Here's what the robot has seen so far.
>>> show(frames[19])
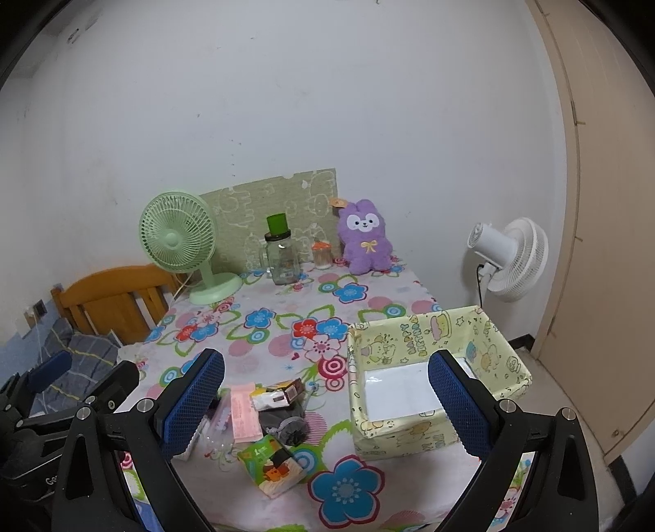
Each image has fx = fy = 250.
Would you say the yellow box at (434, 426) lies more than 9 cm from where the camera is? yes
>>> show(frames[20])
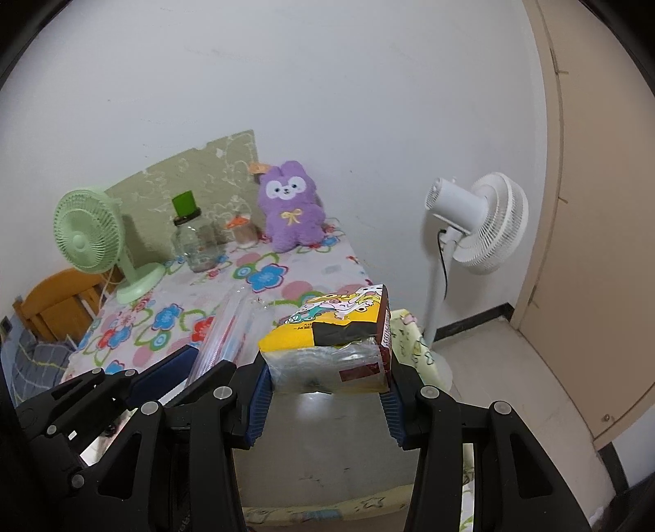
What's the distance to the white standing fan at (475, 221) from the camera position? 54.2 cm
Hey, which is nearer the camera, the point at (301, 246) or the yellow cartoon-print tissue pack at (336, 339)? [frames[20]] the yellow cartoon-print tissue pack at (336, 339)
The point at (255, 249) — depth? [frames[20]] 59.3 cm
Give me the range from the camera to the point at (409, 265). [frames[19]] 84.6 cm
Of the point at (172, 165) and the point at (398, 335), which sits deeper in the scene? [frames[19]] the point at (172, 165)
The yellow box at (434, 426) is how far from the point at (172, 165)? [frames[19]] 89.7 cm
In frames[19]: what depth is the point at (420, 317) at 32.0 cm
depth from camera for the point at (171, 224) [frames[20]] 60.9 cm
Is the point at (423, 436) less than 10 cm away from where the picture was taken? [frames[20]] yes
